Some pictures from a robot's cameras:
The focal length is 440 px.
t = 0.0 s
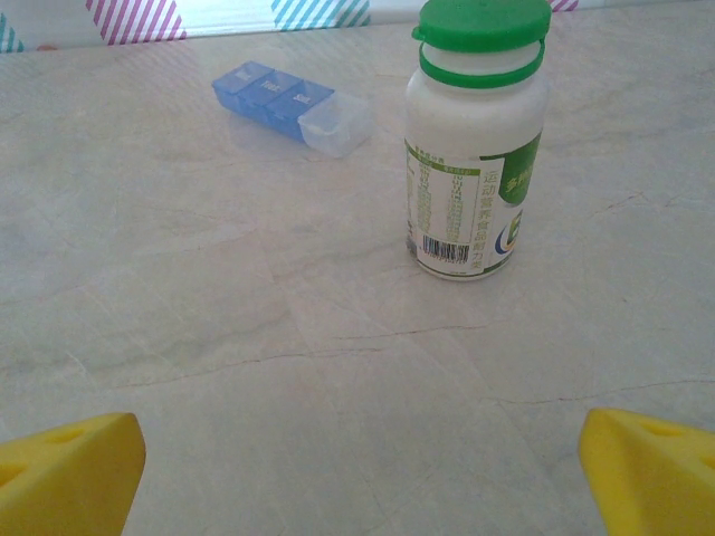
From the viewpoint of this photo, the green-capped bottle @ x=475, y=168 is 6 inches away.
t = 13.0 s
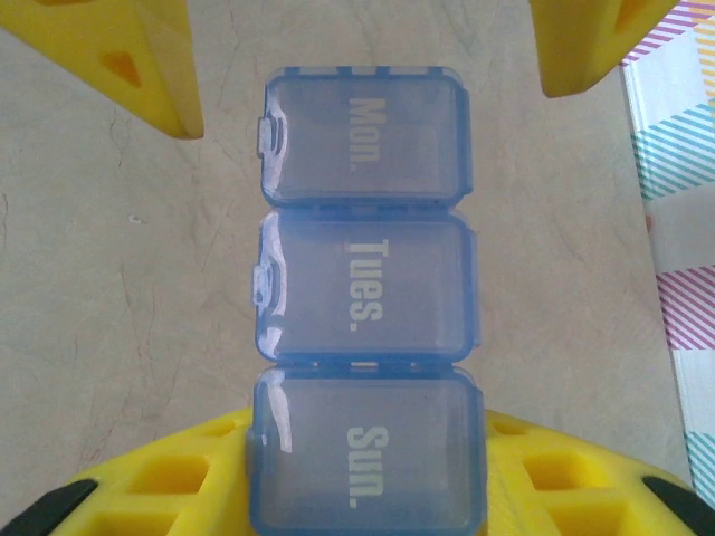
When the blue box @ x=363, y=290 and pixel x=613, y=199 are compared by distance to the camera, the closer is the blue box @ x=363, y=290.
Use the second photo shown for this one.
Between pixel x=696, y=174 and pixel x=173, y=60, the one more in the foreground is pixel x=173, y=60.
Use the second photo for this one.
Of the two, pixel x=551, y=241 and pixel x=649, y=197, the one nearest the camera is pixel x=551, y=241.
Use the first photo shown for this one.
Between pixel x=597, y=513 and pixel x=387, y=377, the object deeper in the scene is pixel x=387, y=377.
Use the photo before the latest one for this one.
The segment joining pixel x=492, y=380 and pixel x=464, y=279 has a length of 2 inches.
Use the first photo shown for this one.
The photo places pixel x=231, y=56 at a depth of 15 inches.
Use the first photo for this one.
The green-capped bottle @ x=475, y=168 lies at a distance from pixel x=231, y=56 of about 12 inches.
